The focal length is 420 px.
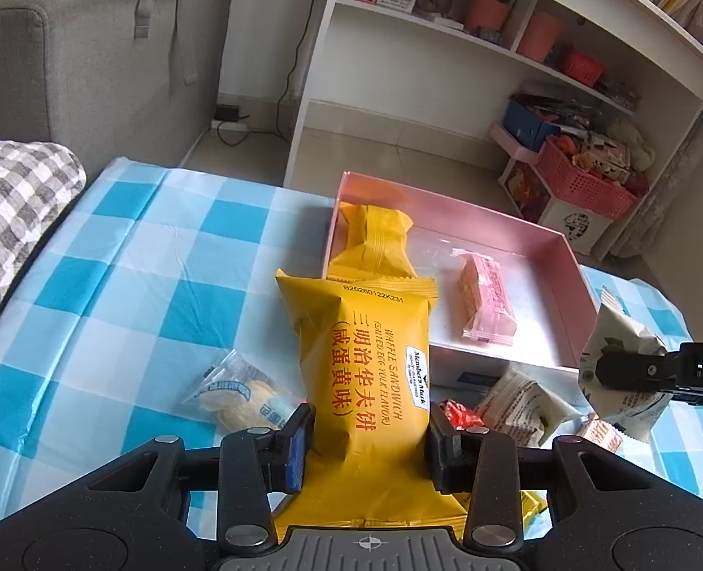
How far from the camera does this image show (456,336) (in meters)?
0.346

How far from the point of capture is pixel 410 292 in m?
0.157

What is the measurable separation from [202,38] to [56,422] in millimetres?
823

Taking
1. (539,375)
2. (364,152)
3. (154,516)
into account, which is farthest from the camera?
(364,152)

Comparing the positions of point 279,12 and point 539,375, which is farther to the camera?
point 279,12

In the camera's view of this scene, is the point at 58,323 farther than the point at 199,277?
No

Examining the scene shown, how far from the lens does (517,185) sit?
1259 millimetres

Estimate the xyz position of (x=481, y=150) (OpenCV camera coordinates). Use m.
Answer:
(0.441, -0.472, 1.357)

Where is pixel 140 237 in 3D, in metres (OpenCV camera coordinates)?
(-0.183, -0.043, 0.334)

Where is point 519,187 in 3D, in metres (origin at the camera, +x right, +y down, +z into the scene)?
(0.532, -0.319, 1.249)

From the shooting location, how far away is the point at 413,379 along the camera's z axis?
128 millimetres

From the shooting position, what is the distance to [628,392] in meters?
0.176

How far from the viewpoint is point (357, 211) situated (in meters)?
0.382

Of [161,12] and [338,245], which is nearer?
[338,245]

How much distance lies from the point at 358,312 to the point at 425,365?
28mm

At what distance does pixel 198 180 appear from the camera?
0.407 m

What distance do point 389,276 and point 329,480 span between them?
9.59 inches

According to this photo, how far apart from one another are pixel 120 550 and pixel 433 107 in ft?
4.563

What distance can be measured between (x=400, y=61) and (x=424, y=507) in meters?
1.279

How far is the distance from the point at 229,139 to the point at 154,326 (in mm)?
955

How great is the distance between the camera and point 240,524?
0.061m

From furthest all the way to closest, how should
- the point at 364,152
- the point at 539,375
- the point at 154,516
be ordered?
1. the point at 364,152
2. the point at 539,375
3. the point at 154,516

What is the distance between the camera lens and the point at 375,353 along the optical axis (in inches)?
5.12
